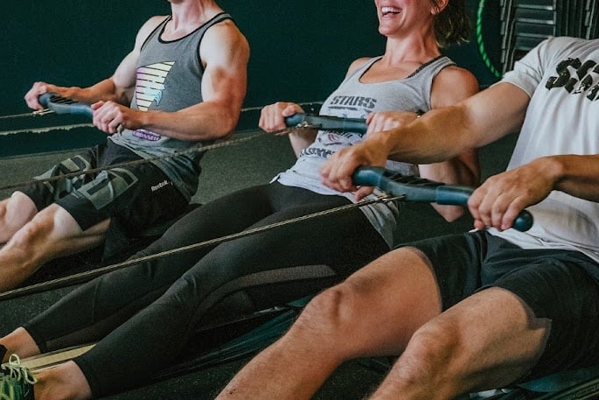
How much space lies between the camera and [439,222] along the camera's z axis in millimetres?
4216

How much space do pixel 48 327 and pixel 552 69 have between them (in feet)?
4.06

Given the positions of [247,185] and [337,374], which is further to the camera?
[247,185]

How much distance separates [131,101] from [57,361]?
1.23 m

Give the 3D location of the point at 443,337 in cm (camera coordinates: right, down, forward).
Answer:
(25, 24, 182)

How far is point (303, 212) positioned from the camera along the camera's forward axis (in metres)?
2.41

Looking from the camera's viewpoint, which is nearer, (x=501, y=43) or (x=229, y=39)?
(x=229, y=39)

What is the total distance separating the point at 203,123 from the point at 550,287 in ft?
3.73

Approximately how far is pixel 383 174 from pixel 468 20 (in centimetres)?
106

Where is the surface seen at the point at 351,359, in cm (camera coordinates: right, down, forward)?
(10, 30, 200)

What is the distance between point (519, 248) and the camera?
2.15 metres

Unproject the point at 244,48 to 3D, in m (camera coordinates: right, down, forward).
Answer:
(-0.16, -0.43, 2.98)

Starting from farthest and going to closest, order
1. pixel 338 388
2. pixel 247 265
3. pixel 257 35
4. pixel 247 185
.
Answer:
pixel 257 35, pixel 247 185, pixel 338 388, pixel 247 265

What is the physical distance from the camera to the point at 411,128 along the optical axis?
2.25 m

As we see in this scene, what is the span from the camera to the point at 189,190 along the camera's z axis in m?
2.86

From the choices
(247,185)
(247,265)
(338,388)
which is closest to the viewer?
(247,265)

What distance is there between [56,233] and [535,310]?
1317 mm

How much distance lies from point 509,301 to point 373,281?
0.91 ft

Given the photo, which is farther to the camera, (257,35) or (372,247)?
(257,35)

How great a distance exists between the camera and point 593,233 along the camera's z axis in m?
2.11

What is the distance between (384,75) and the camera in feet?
8.96

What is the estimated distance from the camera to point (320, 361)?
1948 mm

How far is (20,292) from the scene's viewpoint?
138 centimetres
